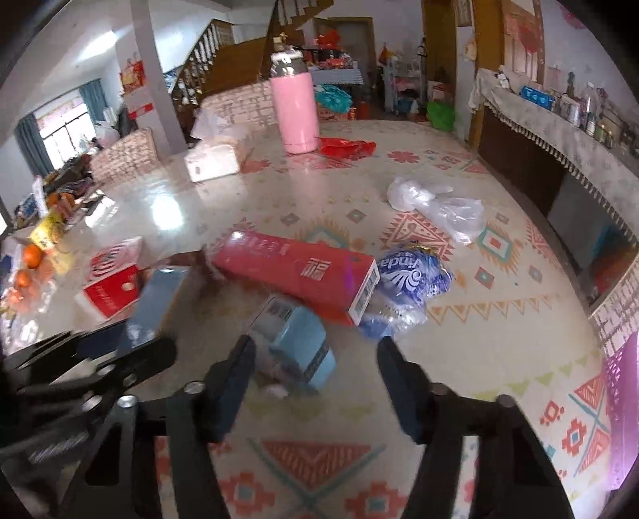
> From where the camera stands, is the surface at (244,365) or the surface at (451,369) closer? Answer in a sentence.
Comparing the surface at (244,365) and the surface at (451,369), the smaller distance from the camera belongs to the surface at (244,365).
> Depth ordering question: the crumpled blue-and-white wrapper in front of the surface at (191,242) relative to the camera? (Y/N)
Y
